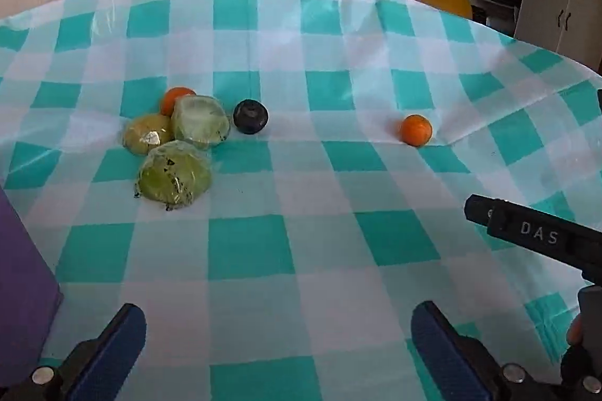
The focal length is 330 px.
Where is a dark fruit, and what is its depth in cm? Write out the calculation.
Pixel: (249, 115)
Opposite edges: (237, 129), (262, 104)
Apparent size = √((262 − 237)² + (129 − 104)²) = 35 px
Real size ≈ 3.8 cm
Distance = focal length × real size / apparent size = 330 × 3.8 / 35 = 35.8 cm
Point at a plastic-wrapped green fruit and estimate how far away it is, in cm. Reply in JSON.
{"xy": [174, 177], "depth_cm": 23.1}
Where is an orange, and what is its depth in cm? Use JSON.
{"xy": [174, 93], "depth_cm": 31.3}
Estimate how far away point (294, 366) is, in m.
0.160
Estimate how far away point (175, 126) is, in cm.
28.4
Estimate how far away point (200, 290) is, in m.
0.192
